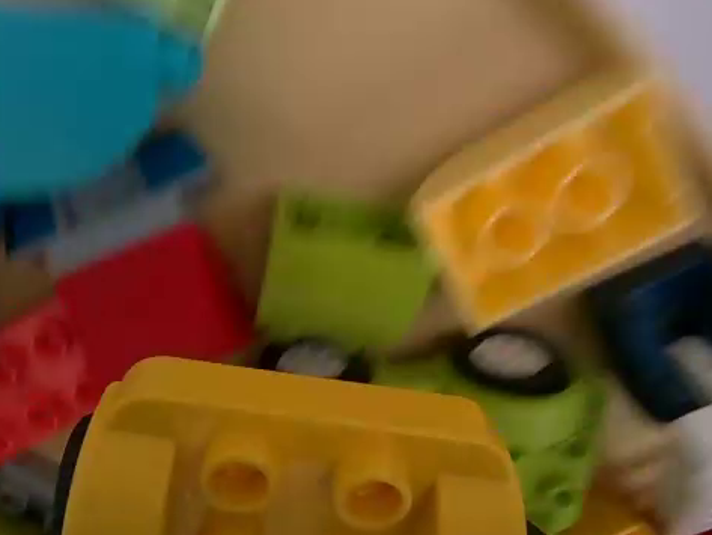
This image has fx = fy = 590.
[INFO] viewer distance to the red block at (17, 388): 14.4 cm
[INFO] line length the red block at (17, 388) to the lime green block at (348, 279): 8.6 cm
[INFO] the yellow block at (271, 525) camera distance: 7.1 cm
